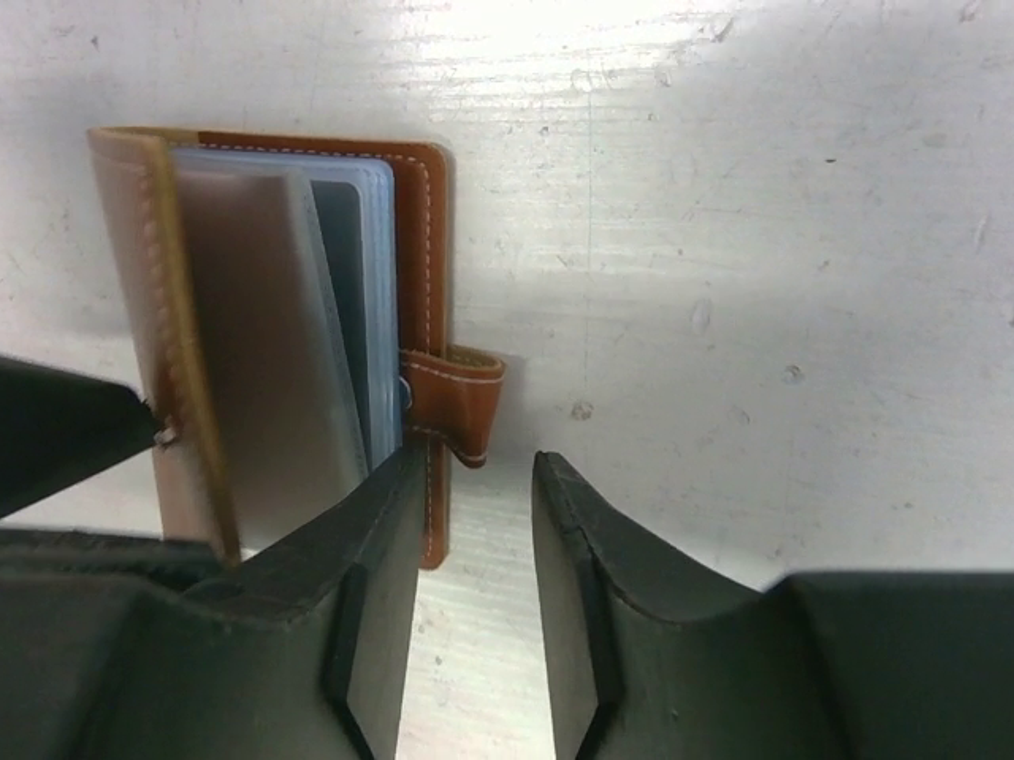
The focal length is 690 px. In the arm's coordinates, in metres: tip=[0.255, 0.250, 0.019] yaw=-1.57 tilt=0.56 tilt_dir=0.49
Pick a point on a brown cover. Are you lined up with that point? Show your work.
Brown cover: pixel (453, 376)
Spot straight below the gripper: (482, 451)
Offset right in the picture ≈ -0.005 m
Offset up in the picture ≈ 0.018 m
Picture right, in the arm's axes = (cos(yaw), sin(yaw)) = (cos(-1.57), sin(-1.57)) = (0.001, -1.000)
Picture up, in the arm's axes = (-sin(yaw), cos(yaw)) = (1.000, 0.001)
Move = offset right × picture right + offset up × picture up = -0.005 × (0.001, -1.000) + 0.018 × (1.000, 0.001) = (0.018, 0.005) m
Target = tip + move = (0.255, 0.250) + (0.018, 0.005) = (0.273, 0.255) m
Length of the move = √(0.018² + 0.005²) = 0.019 m
Lined up (within 0.02 m)? 0.019 < 0.02, so yes
